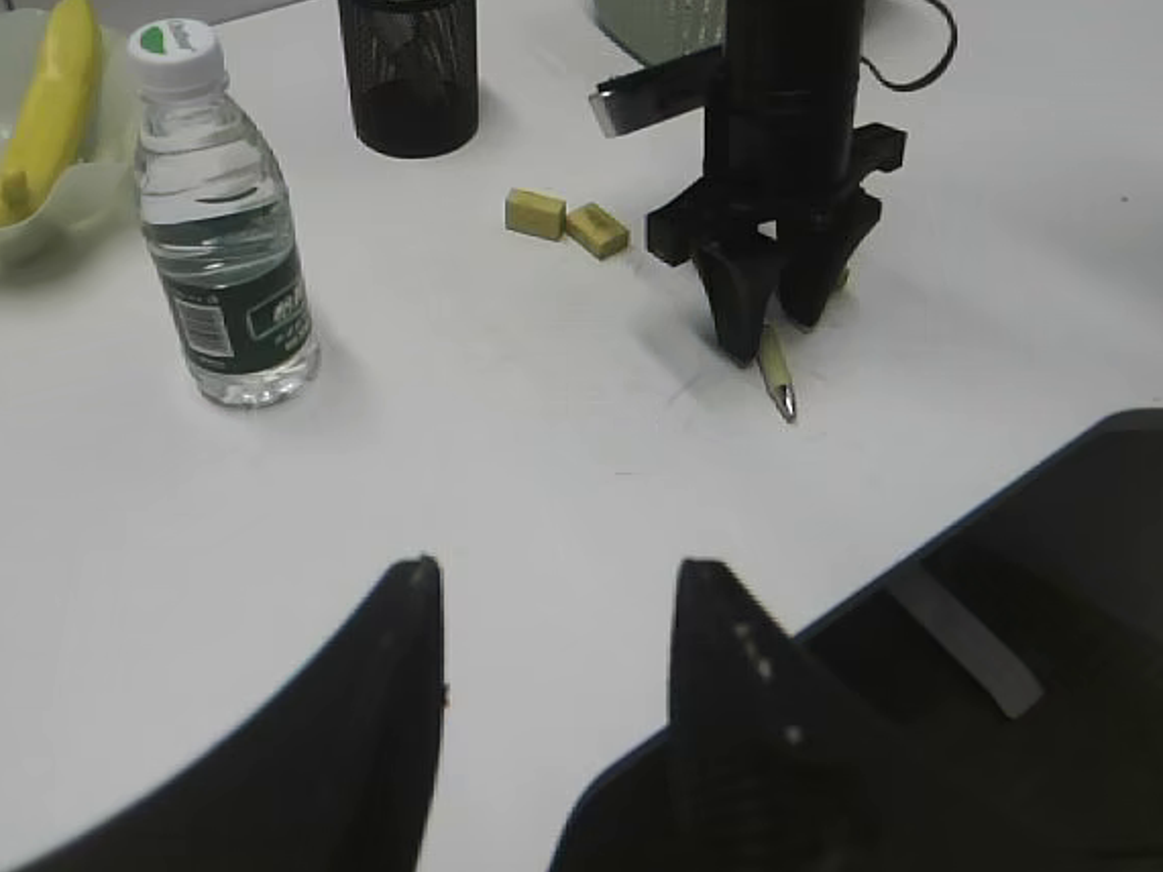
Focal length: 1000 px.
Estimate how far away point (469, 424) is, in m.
0.46
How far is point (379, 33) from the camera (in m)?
0.55
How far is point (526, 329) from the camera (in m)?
0.50
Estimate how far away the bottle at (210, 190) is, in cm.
43.2
